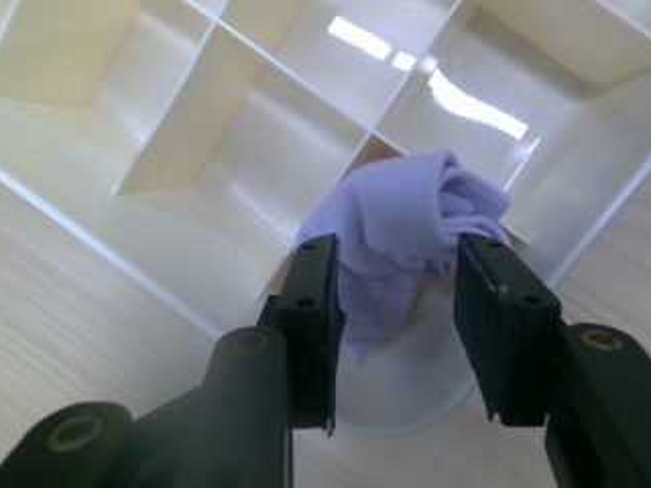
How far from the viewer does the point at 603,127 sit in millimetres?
141

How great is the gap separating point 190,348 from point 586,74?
19.8 cm

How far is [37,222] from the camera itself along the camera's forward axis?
212mm

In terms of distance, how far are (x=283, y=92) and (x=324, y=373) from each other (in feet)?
0.438

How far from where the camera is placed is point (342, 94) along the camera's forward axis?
17.5cm

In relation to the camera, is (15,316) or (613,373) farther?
(15,316)

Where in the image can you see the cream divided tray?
[184, 112]

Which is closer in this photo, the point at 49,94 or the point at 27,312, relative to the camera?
the point at 49,94

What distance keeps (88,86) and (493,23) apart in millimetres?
164

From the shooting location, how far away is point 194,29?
0.601ft

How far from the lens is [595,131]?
0.146m

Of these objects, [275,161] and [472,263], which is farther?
[275,161]

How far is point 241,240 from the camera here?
186 mm

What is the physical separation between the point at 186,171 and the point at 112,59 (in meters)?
0.059

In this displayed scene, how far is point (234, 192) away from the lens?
19.0cm

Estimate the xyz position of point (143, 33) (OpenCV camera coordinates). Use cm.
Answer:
(-7.4, -8.7, 18.7)

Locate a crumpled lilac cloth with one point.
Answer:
(407, 208)

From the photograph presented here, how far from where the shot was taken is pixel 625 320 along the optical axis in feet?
0.548

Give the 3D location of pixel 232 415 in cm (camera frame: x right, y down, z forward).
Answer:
(-1.1, 2.2, 5.6)
